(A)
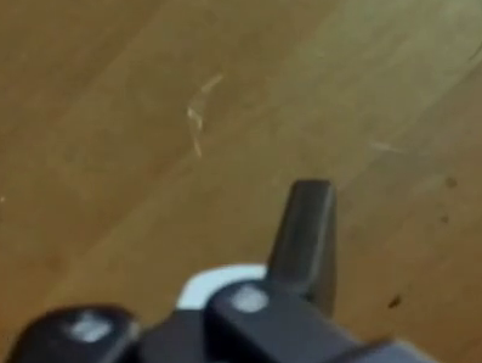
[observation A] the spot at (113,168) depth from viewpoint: 335 mm
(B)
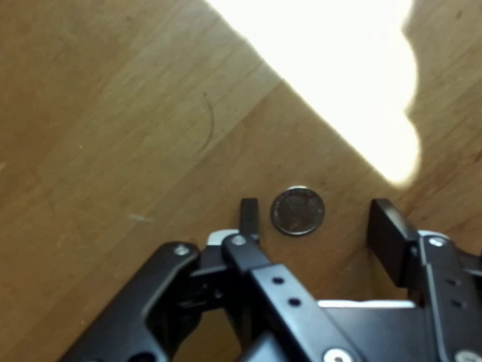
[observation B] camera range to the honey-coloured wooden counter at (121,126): 154 mm
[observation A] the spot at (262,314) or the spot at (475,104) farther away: The spot at (475,104)
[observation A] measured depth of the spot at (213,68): 311 mm
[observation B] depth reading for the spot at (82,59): 144 mm
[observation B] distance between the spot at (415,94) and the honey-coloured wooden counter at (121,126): 121 mm
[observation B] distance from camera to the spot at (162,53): 143 mm
